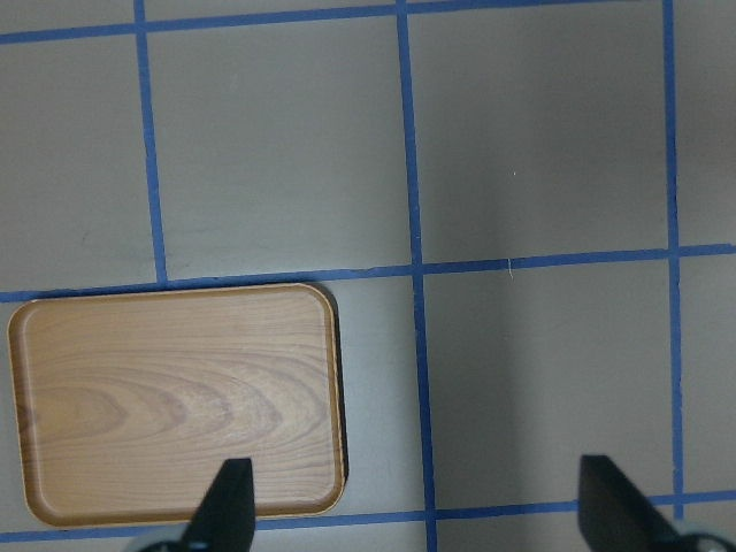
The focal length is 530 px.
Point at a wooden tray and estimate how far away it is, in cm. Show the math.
Pixel: (144, 388)
Opposite edges: (18, 416), (339, 397)
Apparent size = √((339 − 18)² + (416 − 397)²) = 322 px
True size ≈ 31.1 cm
Depth = focal length × true size / apparent size = 530 × 31.1 / 322 = 51.2 cm
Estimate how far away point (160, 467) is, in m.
0.52
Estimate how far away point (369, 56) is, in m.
0.49
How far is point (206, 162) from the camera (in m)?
0.50
